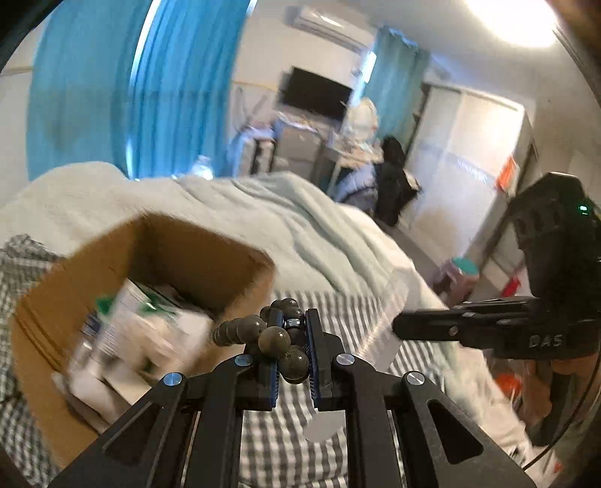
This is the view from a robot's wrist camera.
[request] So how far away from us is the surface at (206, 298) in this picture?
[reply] 12.4 inches
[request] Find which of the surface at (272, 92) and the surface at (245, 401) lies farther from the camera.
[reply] the surface at (272, 92)
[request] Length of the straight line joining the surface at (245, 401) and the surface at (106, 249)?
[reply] 10.9 inches
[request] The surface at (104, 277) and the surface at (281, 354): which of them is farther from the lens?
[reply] the surface at (104, 277)
